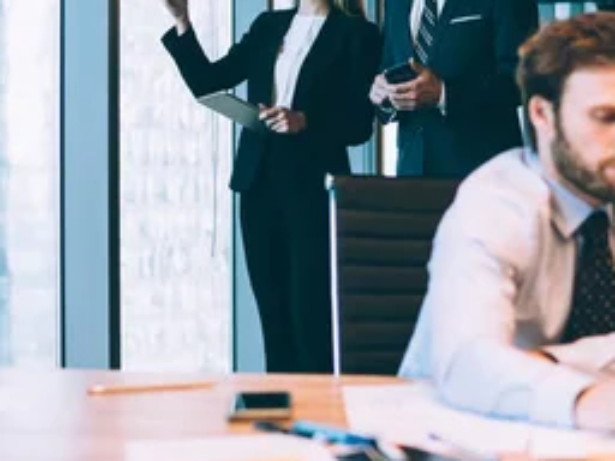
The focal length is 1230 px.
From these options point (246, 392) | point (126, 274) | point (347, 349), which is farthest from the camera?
point (126, 274)

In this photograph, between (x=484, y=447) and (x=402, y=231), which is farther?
(x=402, y=231)

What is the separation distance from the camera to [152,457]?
4.55 feet

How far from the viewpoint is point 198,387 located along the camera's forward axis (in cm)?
183

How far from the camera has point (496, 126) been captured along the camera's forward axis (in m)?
3.40

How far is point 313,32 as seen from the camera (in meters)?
3.54

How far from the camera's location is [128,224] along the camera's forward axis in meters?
4.14

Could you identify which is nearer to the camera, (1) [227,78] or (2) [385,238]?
(2) [385,238]

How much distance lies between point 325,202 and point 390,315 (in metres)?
1.20

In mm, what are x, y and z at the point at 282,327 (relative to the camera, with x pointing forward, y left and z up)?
(3423, 65, -263)

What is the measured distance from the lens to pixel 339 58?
345 cm

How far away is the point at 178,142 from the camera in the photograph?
4482 mm

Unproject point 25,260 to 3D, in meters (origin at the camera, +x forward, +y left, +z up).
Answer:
(3.75, 0.81, -0.08)

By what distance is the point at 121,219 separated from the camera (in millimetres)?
3977

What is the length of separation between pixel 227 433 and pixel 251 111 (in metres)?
1.92

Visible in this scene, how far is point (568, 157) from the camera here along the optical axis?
1914 mm

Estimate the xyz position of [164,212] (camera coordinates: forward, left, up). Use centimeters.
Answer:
(441, 49, 7)

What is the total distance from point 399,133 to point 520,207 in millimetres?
1760

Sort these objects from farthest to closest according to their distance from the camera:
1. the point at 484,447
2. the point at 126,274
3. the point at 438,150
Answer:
1. the point at 126,274
2. the point at 438,150
3. the point at 484,447

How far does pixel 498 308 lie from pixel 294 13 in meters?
2.04

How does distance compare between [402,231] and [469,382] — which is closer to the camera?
[469,382]

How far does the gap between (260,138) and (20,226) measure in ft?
2.58

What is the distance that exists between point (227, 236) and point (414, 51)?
4.95 feet
